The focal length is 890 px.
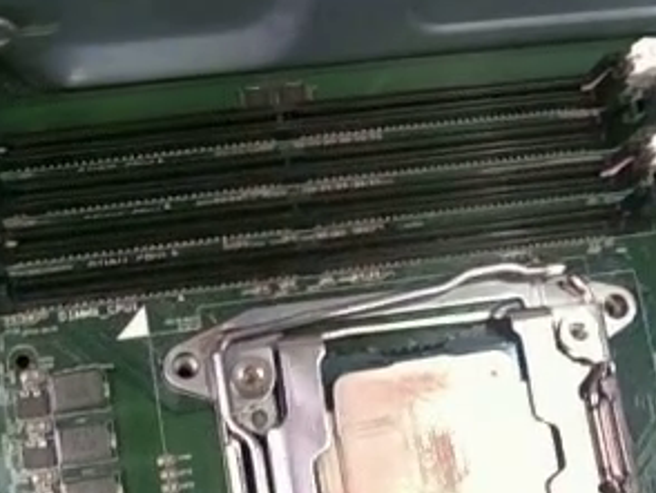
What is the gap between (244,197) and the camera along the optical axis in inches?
7.46

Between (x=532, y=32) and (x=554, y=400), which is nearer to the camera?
(x=554, y=400)

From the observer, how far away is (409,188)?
195 millimetres

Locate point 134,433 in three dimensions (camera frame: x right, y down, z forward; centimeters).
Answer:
(-3.9, 3.7, 17.3)

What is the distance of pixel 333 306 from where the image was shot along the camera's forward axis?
18.5cm

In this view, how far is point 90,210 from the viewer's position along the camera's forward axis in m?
0.18

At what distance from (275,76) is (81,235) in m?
0.06

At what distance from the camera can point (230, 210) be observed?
7.31 inches

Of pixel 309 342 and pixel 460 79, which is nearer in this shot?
pixel 309 342

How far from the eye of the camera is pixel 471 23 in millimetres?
202

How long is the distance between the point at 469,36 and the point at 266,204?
0.197ft

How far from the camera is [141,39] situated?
18.8 centimetres

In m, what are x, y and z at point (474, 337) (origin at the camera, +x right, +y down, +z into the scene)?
(0.030, 0.019, 0.186)

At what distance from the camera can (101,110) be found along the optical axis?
0.627 feet

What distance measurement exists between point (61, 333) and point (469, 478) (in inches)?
3.42

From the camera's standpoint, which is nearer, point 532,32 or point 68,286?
point 68,286

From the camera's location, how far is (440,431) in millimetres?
175

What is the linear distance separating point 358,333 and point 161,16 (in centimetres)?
7.5

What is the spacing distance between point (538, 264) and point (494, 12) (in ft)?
0.18

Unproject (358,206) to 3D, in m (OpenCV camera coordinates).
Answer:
(0.006, -0.008, 0.192)
